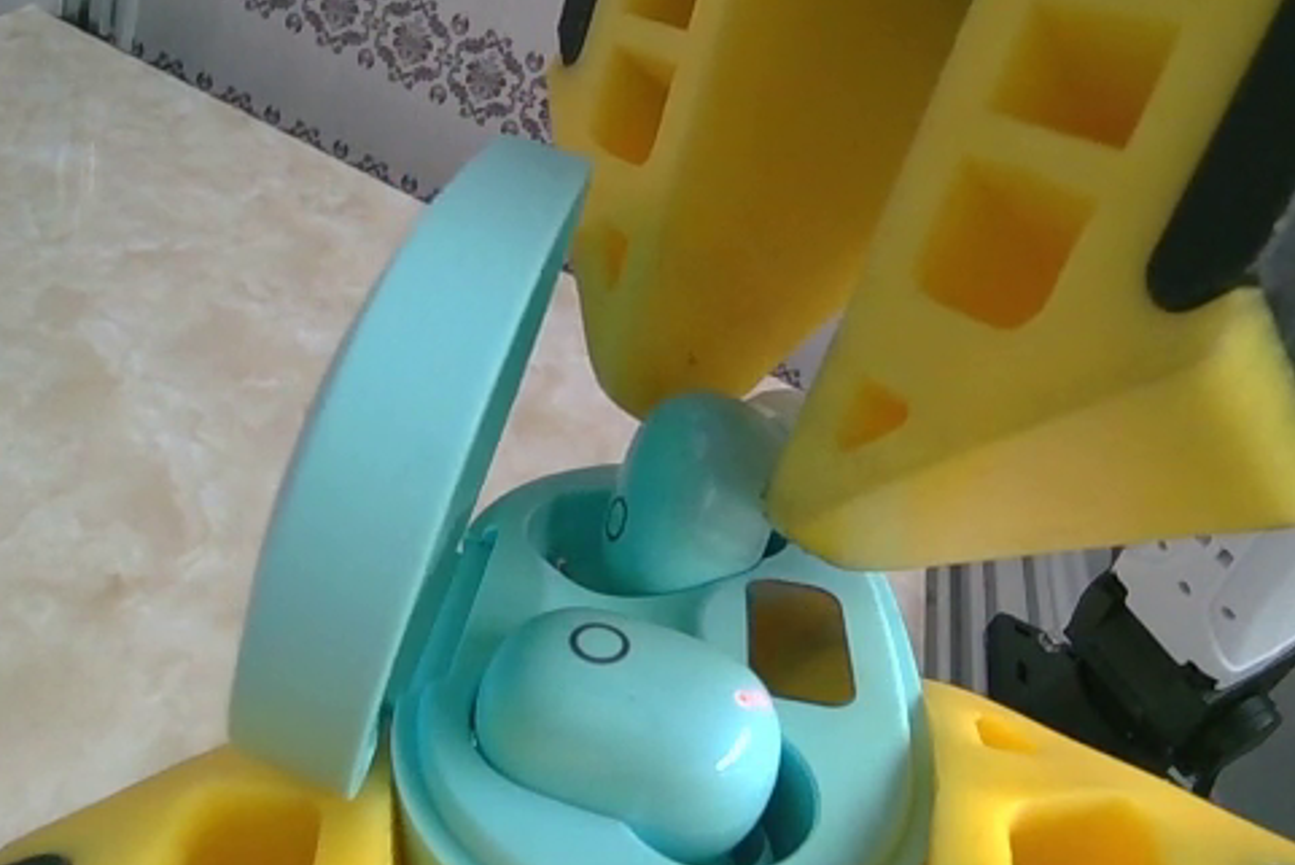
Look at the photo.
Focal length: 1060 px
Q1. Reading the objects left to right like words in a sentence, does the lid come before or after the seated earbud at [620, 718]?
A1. before

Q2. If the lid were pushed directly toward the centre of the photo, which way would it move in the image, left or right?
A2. right

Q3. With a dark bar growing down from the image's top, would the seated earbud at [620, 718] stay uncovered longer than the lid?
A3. yes

